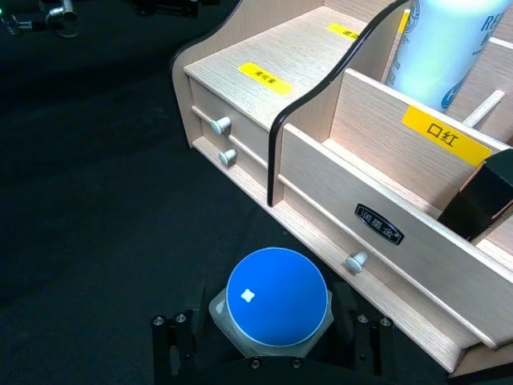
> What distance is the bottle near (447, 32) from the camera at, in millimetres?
161 millimetres
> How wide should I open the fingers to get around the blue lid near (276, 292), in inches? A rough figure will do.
2 inches
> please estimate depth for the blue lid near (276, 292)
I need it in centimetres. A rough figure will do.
17 centimetres
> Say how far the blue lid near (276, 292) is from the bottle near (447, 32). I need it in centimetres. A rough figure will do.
16 centimetres
